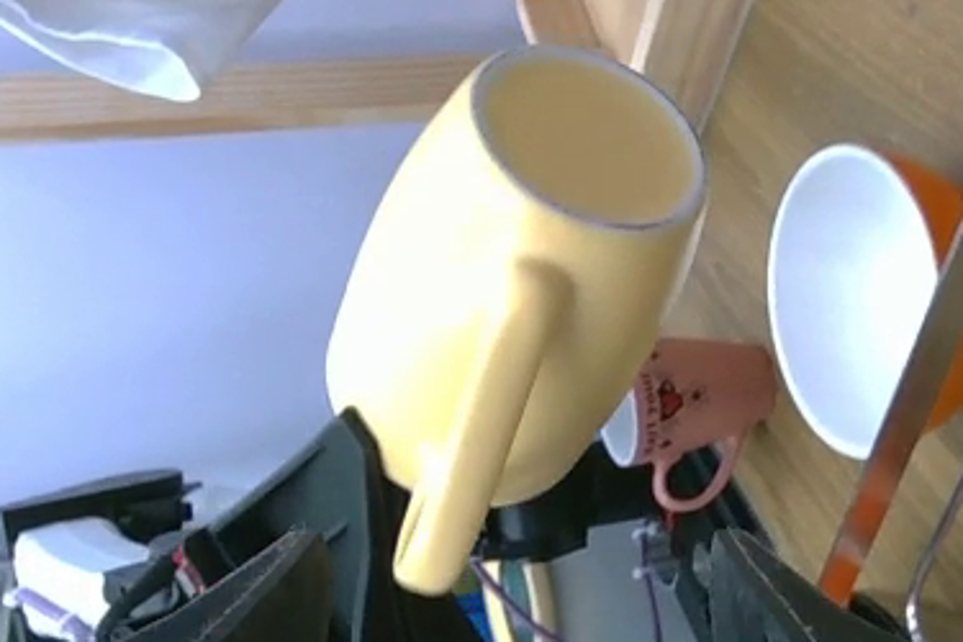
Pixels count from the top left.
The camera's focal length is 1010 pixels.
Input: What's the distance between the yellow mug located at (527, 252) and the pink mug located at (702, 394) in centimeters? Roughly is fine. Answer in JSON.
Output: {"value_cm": 34}
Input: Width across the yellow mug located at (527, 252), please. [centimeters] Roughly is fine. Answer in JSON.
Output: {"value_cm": 7}
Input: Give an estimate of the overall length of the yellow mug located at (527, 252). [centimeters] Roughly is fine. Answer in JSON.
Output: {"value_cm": 12}
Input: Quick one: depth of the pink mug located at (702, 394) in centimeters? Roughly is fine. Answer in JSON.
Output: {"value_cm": 55}
